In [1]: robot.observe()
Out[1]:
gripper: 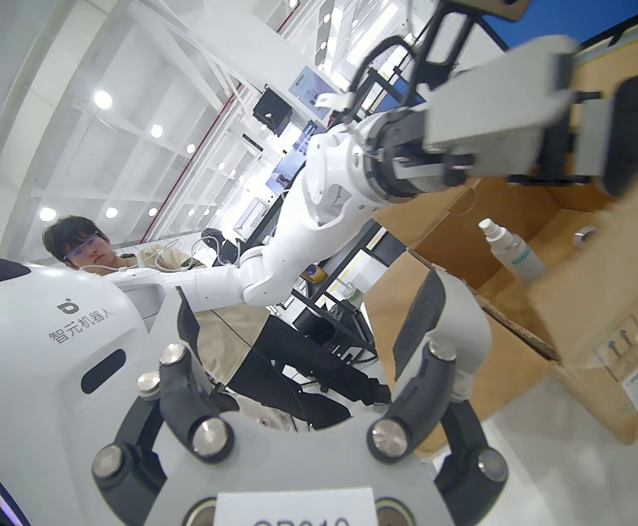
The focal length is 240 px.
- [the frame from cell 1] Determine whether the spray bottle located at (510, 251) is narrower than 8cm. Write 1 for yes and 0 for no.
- 1
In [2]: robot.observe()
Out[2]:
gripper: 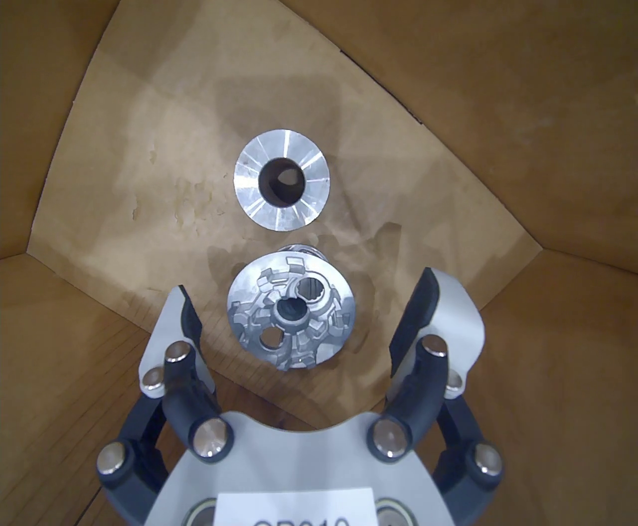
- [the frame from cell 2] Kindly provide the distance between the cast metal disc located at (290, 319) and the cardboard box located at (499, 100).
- about 11.2cm
